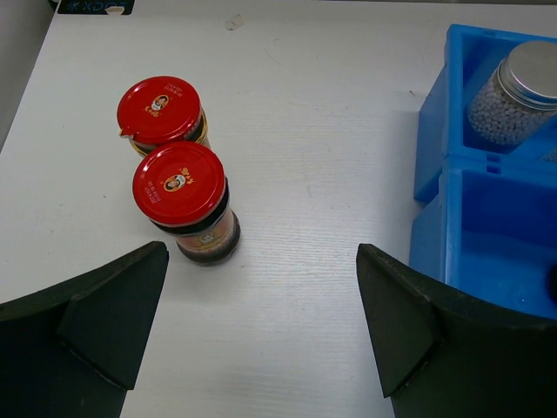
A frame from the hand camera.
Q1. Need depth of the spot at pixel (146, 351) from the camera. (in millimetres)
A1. 324

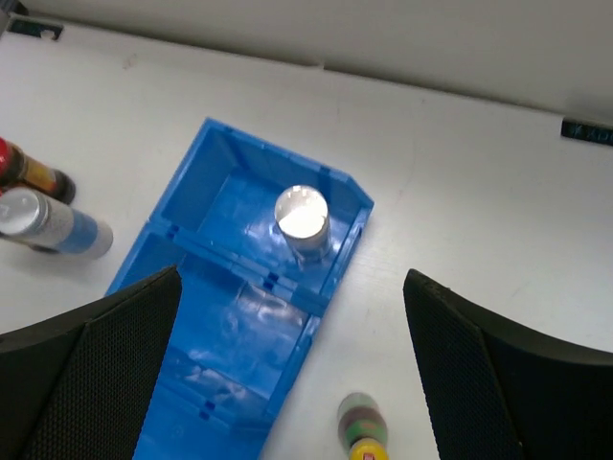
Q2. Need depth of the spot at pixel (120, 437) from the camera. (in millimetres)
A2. 103

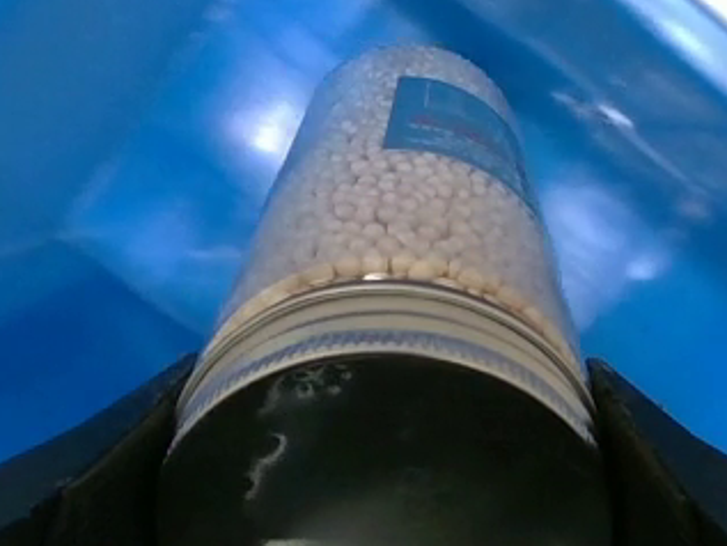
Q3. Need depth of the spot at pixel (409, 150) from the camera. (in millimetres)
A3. 149

